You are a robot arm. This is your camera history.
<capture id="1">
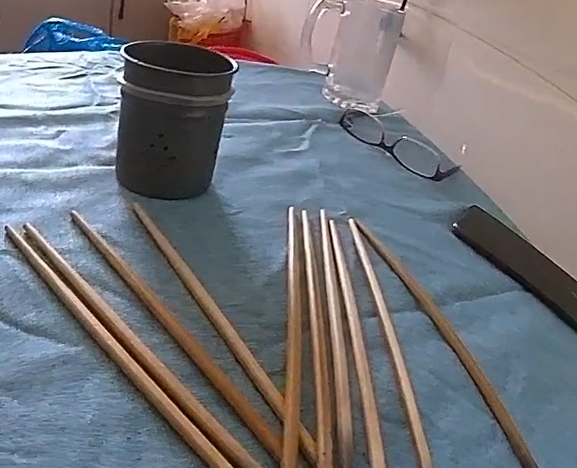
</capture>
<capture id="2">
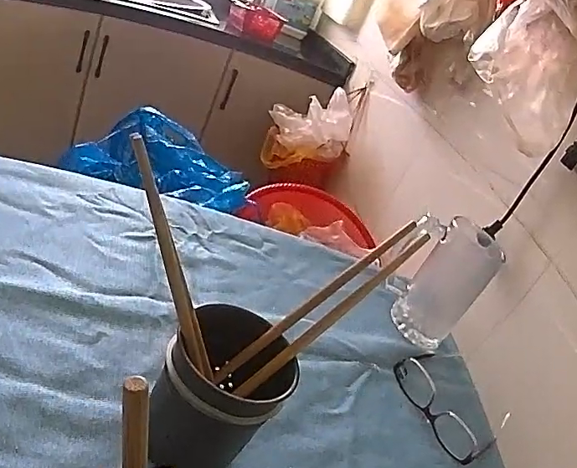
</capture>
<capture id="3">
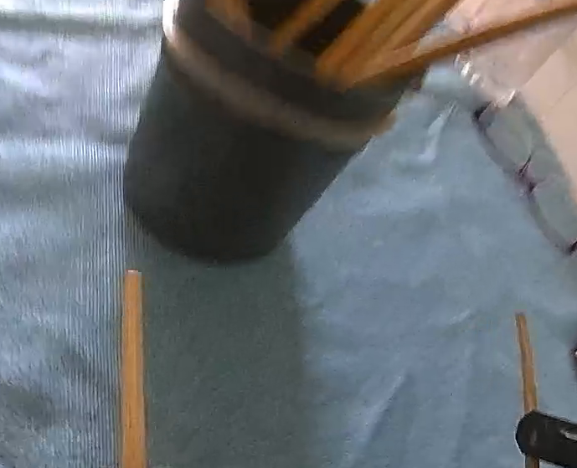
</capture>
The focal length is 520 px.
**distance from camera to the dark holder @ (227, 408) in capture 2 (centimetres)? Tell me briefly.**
I'd say 28.1 centimetres.

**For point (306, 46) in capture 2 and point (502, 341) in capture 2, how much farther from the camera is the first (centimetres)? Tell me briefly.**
Roughly 93.3 centimetres farther from the camera.

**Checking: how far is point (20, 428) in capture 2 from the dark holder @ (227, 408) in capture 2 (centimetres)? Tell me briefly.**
~14.4 centimetres

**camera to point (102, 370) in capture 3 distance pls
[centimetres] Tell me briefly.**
I'd estimate 15.8 centimetres.

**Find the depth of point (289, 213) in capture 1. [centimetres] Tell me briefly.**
I'd estimate 40.6 centimetres.

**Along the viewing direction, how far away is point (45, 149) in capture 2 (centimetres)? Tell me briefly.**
Looks like 142.4 centimetres.

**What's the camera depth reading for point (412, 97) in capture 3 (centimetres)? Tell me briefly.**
I'd estimate 36.9 centimetres.

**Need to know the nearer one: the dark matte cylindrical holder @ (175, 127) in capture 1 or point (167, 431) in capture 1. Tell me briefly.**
That would be point (167, 431) in capture 1.

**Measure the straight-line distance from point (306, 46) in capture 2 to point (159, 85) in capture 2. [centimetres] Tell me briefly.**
approx 55.8 centimetres

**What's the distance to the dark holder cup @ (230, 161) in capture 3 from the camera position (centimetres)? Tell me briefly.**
Close to 17.1 centimetres.

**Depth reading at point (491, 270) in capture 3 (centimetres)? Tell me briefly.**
30.3 centimetres from the camera.

